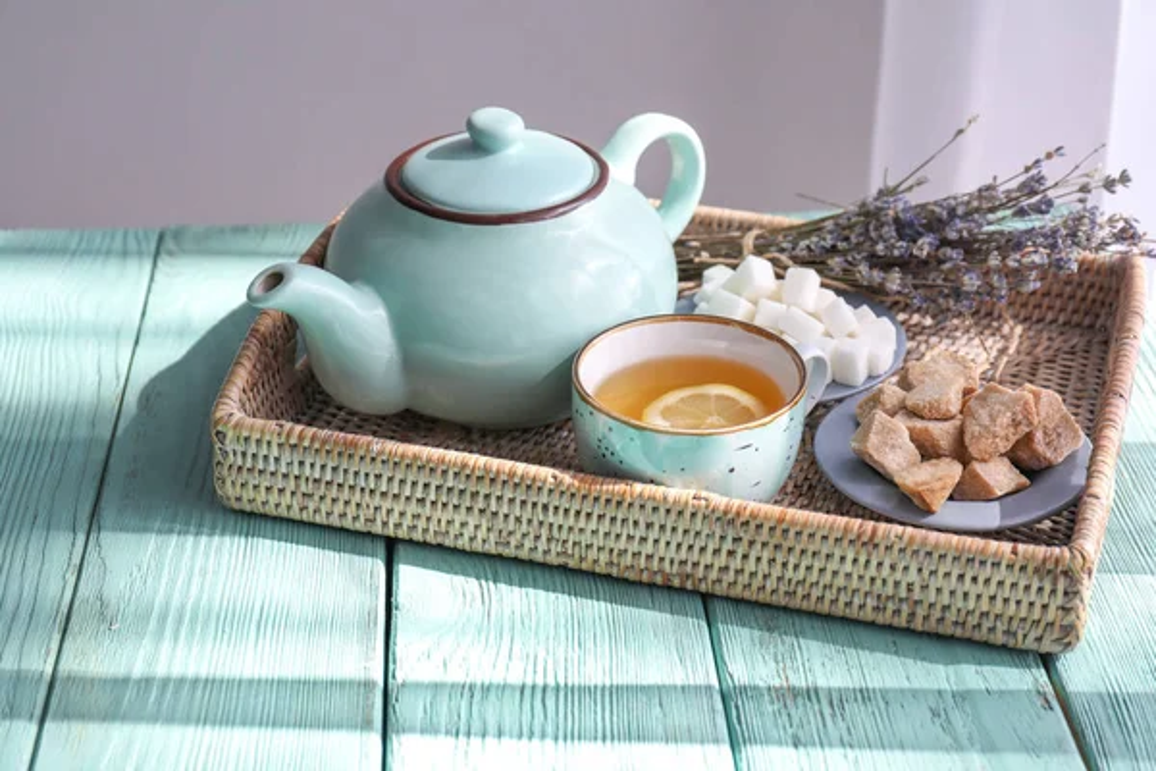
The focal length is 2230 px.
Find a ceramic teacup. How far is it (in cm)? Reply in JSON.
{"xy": [696, 450], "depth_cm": 90.8}
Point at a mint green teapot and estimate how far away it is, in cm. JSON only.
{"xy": [488, 270], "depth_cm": 95.4}
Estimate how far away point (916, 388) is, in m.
0.971
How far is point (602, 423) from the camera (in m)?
0.923
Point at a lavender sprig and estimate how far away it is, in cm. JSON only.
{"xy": [950, 238], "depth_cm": 107.7}
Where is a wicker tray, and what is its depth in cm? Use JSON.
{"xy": [690, 525], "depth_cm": 90.8}
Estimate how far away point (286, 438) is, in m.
0.947
